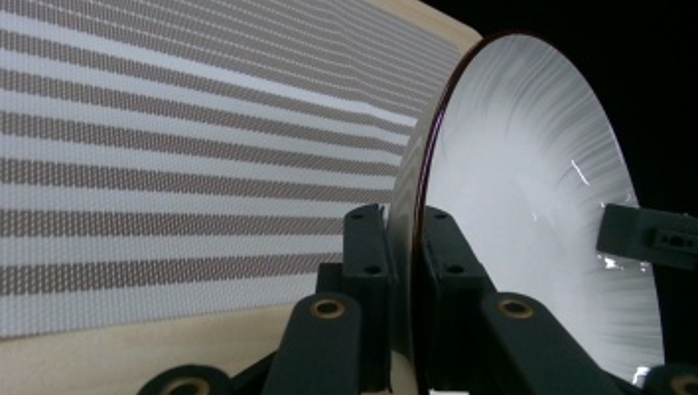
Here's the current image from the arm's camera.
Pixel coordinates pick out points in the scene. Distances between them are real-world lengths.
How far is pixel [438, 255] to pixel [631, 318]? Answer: 6.9 inches
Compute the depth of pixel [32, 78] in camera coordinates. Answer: 7.6 inches
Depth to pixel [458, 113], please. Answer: 6.0 inches
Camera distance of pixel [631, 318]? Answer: 7.8 inches
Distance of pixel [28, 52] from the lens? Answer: 7.9 inches
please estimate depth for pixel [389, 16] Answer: 18.3 inches
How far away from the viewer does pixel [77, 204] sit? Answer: 7.0 inches
